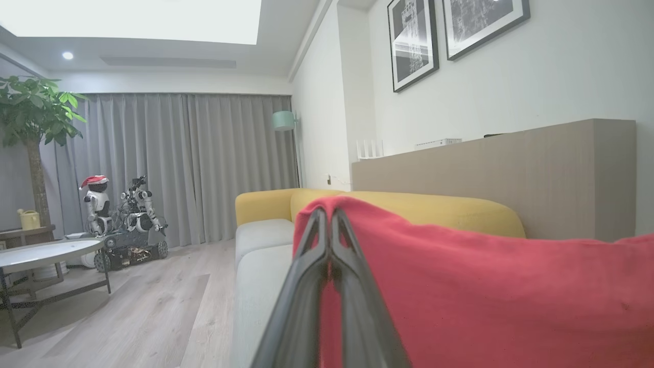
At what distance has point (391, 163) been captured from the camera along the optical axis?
150.2cm

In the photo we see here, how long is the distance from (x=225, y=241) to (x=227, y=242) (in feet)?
0.113

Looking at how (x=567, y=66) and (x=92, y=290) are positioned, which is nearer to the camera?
(x=567, y=66)

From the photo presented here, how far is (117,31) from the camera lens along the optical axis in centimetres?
233.9

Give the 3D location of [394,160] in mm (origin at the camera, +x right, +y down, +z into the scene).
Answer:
(395, -207, 1467)

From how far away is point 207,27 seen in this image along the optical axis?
2.476m

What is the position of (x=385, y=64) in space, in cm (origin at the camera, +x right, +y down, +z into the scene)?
(44.9, -101.2, 191.2)

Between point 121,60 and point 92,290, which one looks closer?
point 92,290

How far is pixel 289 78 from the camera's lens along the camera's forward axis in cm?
369.4

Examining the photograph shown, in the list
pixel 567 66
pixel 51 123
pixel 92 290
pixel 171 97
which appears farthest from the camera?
pixel 171 97

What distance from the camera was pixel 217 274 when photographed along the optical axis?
88.20 inches

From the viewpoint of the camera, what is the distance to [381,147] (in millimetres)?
2075

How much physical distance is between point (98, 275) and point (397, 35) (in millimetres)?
3400

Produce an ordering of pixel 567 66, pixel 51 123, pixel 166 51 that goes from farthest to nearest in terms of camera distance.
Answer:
pixel 166 51, pixel 51 123, pixel 567 66

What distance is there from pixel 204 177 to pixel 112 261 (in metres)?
1.455

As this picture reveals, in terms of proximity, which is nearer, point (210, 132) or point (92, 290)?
point (92, 290)

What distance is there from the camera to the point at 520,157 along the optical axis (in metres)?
0.805

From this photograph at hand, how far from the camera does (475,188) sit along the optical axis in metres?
0.972

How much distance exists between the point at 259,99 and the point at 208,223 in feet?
6.446

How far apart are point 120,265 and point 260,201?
5.248 feet

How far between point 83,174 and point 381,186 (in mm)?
3751

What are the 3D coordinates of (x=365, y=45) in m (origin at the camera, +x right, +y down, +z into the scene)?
(0.316, -1.258, 2.071)

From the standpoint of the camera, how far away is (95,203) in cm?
278.5
